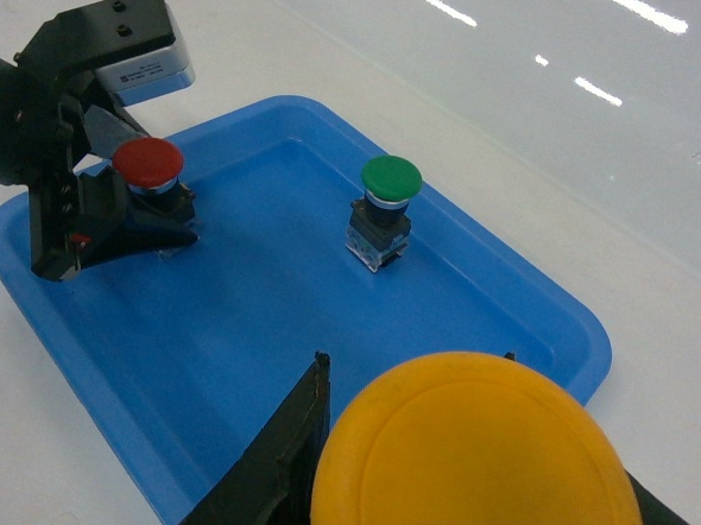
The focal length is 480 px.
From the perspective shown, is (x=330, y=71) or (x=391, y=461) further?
(x=330, y=71)

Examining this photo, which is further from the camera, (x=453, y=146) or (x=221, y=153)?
(x=453, y=146)

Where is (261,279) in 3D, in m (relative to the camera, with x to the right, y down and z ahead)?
(-0.061, 0.012, 0.324)

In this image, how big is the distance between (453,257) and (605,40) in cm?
24.2

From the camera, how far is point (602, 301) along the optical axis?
357 millimetres

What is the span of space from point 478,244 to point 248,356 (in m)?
0.174

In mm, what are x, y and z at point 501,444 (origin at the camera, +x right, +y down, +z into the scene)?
(20, 24, 62)

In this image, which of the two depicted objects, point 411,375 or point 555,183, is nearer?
point 411,375

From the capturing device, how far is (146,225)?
0.863 ft

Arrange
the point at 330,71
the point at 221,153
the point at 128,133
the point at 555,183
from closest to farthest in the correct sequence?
the point at 128,133 < the point at 221,153 < the point at 555,183 < the point at 330,71

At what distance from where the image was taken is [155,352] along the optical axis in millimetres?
281

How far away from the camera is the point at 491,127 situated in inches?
18.79

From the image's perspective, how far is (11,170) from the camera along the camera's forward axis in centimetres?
22.5

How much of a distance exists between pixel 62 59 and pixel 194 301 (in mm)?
150

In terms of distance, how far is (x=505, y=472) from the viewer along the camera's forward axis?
0.198 ft

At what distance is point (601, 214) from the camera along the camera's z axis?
0.428 metres

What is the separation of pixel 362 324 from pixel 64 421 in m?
0.176

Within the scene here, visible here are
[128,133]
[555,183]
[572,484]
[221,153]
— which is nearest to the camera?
[572,484]

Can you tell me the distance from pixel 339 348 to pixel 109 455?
0.449 feet

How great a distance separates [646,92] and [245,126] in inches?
13.30

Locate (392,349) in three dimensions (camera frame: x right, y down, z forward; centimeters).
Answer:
(2.7, 5.6, 30.4)

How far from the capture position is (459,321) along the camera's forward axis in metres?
0.323

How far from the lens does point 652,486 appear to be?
27.2 centimetres
